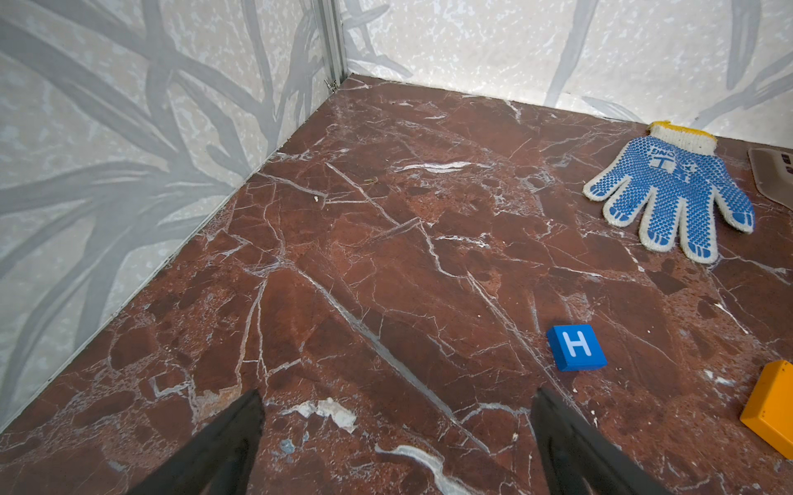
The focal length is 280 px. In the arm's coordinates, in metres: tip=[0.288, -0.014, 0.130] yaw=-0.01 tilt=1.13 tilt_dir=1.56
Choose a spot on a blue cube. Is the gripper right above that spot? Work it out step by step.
Blue cube: at (576, 349)
Where the gripper would land: (392, 443)
Error right in the image ≈ 0.139 m
Error up in the image ≈ 0.053 m
Image right, in the arm's axes = (cos(yaw), sin(yaw)) = (cos(-0.01), sin(-0.01)) = (1.000, -0.010)
Image up, in the arm's axes = (-sin(yaw), cos(yaw)) = (0.010, 1.000)
Move = error right × image right + error up × image up = 0.139 × (1.000, -0.010) + 0.053 × (0.010, 1.000) = (0.140, 0.052) m
Target = tip + move = (0.288, -0.014) + (0.140, 0.052) = (0.428, 0.038) m
Length of the move = √(0.140² + 0.052²) = 0.149 m
Lined up (within 0.02 m)? 0.149 ≥ 0.02, so no
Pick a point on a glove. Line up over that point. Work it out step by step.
Glove: at (667, 172)
Where the gripper would land: (392, 443)
Error right in the image ≈ 0.331 m
Error up in the image ≈ 0.248 m
Image right, in the arm's axes = (cos(yaw), sin(yaw)) = (cos(-0.01), sin(-0.01)) = (1.000, -0.010)
Image up, in the arm's axes = (-sin(yaw), cos(yaw)) = (0.010, 1.000)
Move = error right × image right + error up × image up = 0.331 × (1.000, -0.010) + 0.248 × (0.010, 1.000) = (0.333, 0.245) m
Target = tip + move = (0.288, -0.014) + (0.333, 0.245) = (0.621, 0.231) m
Length of the move = √(0.333² + 0.245²) = 0.413 m
Lined up before moving (within 0.02 m)? 0.413 ≥ 0.02, so no
